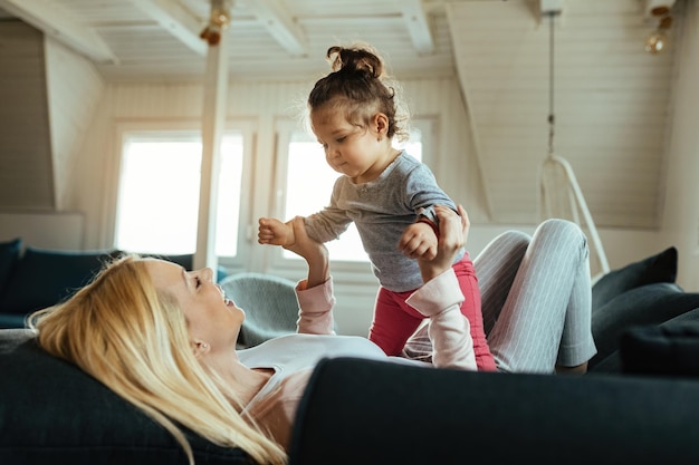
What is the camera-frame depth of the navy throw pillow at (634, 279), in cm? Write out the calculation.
Opposite edges: (592, 297), (677, 262)
Physical size across the view: about 34.2 cm
Size in pixels = sqrt((677 - 592)^2 + (297 - 262)^2) = 92 px
Focal length: about 660 px
Depth = focal length * physical size / size in pixels = 660 * 34.2 / 92 = 245.3 cm
